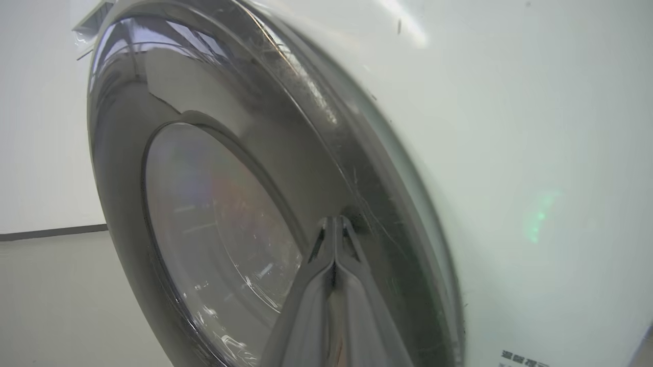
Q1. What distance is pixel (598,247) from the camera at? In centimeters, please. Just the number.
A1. 9.2

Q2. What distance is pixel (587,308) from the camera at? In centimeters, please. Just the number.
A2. 9.9

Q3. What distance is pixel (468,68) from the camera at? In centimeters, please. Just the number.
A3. 10.1

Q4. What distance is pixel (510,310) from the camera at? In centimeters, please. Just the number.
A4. 11.7

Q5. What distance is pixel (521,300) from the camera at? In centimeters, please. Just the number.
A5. 11.3

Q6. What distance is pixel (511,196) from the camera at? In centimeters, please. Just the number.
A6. 10.5

